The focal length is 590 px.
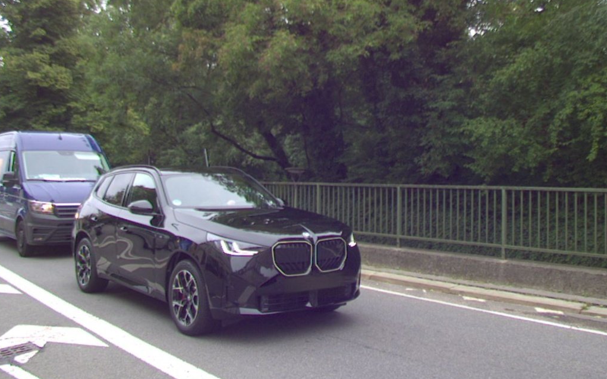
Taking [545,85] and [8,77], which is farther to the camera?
[8,77]

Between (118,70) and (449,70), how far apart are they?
1113cm

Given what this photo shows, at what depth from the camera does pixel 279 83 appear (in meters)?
13.1

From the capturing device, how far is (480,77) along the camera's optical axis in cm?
1455

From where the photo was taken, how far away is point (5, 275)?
31.1 feet

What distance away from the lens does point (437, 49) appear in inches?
643

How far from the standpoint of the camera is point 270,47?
42.3 feet

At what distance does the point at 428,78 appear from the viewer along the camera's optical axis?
15.8 metres

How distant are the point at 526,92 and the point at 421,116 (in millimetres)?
2688

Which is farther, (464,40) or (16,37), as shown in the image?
(16,37)

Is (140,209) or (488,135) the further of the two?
(488,135)

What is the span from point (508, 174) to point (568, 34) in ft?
12.4

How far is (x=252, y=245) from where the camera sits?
219 inches

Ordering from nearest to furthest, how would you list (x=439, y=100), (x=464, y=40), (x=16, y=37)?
(x=439, y=100)
(x=464, y=40)
(x=16, y=37)

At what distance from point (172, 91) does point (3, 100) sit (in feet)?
57.1

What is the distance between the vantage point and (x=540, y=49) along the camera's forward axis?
41.1ft

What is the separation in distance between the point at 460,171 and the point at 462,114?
5.39 feet

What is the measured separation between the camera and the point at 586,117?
527 inches

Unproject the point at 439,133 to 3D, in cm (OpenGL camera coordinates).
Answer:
(345, 137, -1493)

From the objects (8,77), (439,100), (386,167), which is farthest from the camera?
(8,77)

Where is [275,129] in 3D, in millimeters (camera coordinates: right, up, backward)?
(-1077, 2287, -23242)

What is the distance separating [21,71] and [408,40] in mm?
26543

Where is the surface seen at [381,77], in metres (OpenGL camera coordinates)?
(2.40, 3.34, -18.05)
